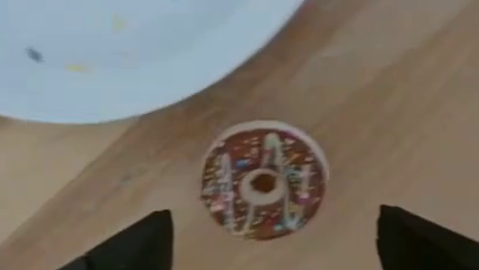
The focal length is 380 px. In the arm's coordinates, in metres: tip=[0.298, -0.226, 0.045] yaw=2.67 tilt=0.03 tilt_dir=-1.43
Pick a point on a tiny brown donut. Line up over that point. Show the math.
Tiny brown donut: at (264, 181)
Where the gripper would land: (265, 170)
Gap right in the image ≈ 0.000 m
Gap up in the image ≈ -0.005 m
Image right, in the arm's axes = (cos(yaw), sin(yaw)) = (cos(2.67), sin(2.67)) = (-0.891, 0.454)
Image up, in the arm's axes = (-sin(yaw), cos(yaw)) = (-0.454, -0.891)
Move = gap right × image right + gap up × image up = 0.000 × (-0.891, 0.454) + (-0.005) × (-0.454, -0.891) = (0.002, 0.004) m
New position = tip + move = (0.298, -0.226) + (0.002, 0.004) = (0.300, -0.222) m
Distance to move = √(0.002² + 0.004²) = 0.004 m
Already lined up (within 0.02 m)? 0.004 < 0.02, so yes
